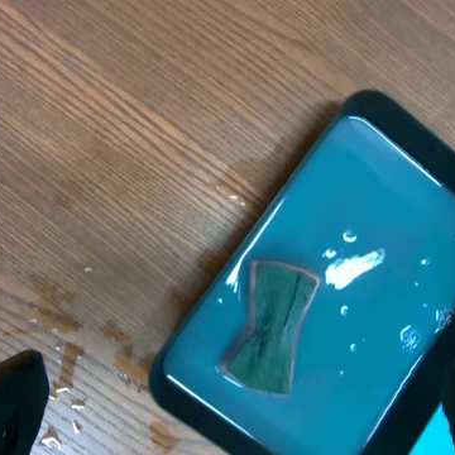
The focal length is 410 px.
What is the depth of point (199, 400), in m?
0.30
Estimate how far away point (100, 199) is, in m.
0.31
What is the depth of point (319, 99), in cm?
33.6
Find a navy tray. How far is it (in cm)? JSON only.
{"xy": [448, 215], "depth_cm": 34.0}
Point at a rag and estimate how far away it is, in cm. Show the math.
Location: (271, 326)
Endpoints: (252, 389), (286, 263)
Size in the image = sqrt((286 - 252)^2 + (389 - 263)^2) = 131 px
Physical size ≈ 9.3 cm
Distance from the camera = focal length * physical size / size in the image = 410 * 9.3 / 131 = 29.1 cm
